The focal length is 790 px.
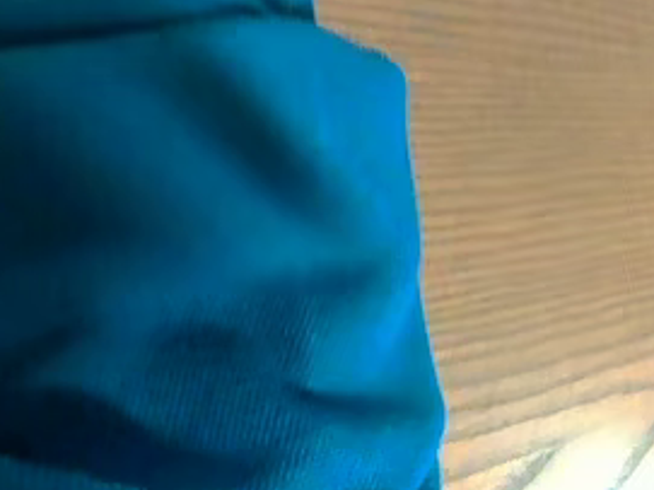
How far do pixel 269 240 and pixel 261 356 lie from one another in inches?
1.01

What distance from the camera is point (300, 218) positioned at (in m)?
0.19

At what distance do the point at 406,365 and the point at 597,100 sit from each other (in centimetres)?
16.0

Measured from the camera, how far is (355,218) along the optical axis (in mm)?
195

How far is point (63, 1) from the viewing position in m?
0.17

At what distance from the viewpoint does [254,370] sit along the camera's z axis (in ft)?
0.57

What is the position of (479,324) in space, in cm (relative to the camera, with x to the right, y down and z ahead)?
(5.1, 2.7, 25.9)

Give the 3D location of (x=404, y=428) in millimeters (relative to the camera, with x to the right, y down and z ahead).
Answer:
(20, 47, 199)

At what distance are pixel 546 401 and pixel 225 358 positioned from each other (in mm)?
151

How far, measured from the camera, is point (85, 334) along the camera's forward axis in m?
0.16

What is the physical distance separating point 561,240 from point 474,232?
1.92 inches

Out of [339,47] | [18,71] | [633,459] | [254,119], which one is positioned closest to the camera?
[18,71]

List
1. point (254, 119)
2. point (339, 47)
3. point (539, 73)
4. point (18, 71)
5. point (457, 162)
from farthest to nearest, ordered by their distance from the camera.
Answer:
point (539, 73) → point (457, 162) → point (339, 47) → point (254, 119) → point (18, 71)

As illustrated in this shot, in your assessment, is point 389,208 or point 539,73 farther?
point 539,73

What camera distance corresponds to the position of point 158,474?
16.2cm

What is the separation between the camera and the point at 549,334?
28.1 centimetres

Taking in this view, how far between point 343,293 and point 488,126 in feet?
0.34

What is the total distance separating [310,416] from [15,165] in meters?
0.08

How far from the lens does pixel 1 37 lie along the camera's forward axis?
0.534 feet

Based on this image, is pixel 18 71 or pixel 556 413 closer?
pixel 18 71

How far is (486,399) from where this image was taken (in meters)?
0.26

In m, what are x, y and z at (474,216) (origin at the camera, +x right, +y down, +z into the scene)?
(0.050, -0.010, 0.260)
